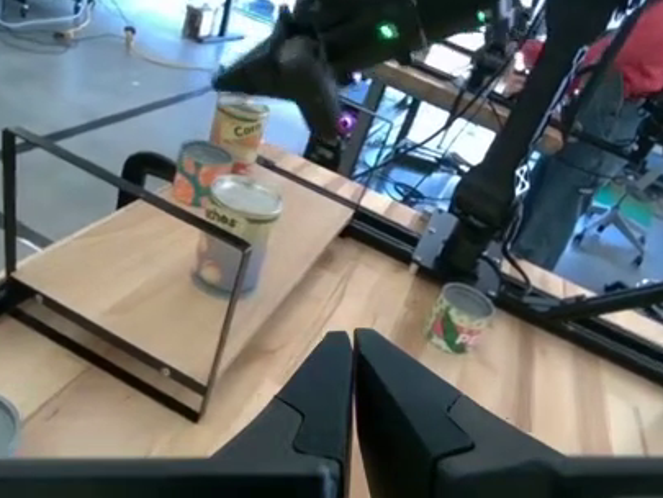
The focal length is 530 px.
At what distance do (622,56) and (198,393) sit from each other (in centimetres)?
191.0

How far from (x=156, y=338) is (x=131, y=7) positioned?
4793mm

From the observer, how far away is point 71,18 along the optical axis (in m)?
3.728

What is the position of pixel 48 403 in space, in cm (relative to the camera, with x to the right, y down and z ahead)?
(-22.2, 12.1, 39.8)

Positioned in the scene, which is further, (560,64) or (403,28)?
(560,64)

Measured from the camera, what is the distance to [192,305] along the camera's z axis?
0.479 m

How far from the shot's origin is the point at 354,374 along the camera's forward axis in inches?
3.36

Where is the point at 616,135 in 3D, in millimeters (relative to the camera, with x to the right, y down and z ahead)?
(1026, -411, 1977)

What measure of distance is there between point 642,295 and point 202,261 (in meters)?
0.547

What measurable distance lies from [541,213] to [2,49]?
3180 mm

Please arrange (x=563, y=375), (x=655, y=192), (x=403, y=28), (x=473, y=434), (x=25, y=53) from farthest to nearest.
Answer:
(x=655, y=192)
(x=25, y=53)
(x=563, y=375)
(x=403, y=28)
(x=473, y=434)

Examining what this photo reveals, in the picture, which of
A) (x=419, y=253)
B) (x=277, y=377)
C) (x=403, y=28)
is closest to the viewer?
(x=403, y=28)

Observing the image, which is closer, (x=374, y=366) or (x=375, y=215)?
(x=374, y=366)

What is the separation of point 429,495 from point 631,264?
3796 millimetres

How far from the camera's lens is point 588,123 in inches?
77.72

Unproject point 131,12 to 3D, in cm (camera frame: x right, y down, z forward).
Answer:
(-167.4, -197.7, 436.5)

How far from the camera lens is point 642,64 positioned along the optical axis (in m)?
1.799

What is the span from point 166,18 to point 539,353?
468.6 cm

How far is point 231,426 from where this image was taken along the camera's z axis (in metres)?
0.441

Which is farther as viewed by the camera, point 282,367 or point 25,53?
point 25,53

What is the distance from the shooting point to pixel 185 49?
411.3 cm

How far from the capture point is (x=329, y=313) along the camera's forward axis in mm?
615

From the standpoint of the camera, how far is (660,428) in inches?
25.41
